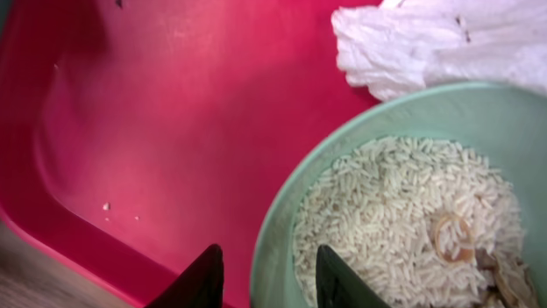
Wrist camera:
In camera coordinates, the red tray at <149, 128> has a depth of 13.1 centimetres.
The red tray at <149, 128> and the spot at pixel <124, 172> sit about 2.5 centimetres from each other.
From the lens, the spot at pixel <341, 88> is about 12.1 centimetres away.
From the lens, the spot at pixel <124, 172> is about 13.5 centimetres away.
